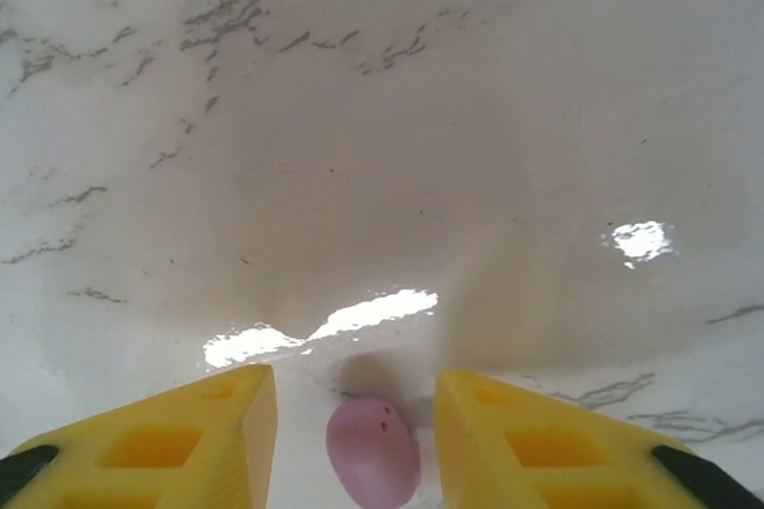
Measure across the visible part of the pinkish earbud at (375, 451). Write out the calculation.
Real span ≈ 1.5 cm
Edge pixels: (336, 474), (409, 433)
Span in the image = √((409 - 336)² + (474 - 433)²) = 84 px
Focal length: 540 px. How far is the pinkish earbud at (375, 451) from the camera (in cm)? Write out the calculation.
Distance from the camera = focal length × real span / span in the image = 540 × 1.5 / 84 = 9.6 cm
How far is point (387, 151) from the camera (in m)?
0.085
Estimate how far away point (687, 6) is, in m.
0.072
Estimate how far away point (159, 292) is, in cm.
10.1
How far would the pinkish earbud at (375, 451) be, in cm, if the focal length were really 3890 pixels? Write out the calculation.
Distance from the camera = focal length × real span / span in the image = 3890 × 1.5 / 84 = 69.5 cm
